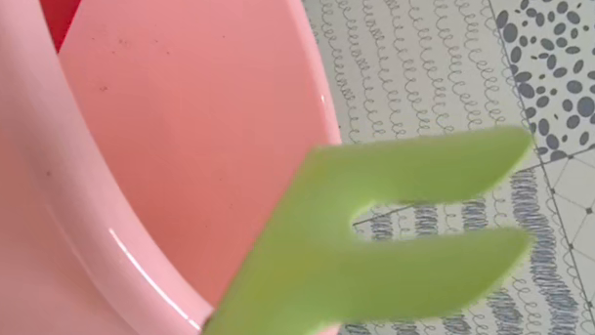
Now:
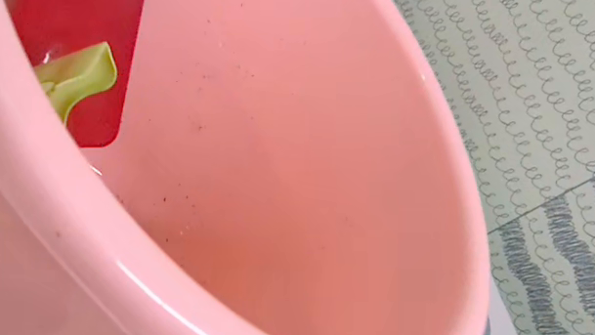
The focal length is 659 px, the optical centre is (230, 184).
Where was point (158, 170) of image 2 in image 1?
hidden
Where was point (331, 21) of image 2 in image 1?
[253, 24]
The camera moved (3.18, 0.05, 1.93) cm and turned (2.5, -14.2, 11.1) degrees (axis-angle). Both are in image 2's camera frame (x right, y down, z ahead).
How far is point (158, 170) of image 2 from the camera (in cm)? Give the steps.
Match in image 1: hidden, so can't triangulate
Depth ≈ 35.8 cm
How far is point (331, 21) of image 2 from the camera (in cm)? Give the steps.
Match in image 1: (253, 24)
Lens distortion: small, but non-square pixels can throw off triangulation
Depth ≈ 29.4 cm
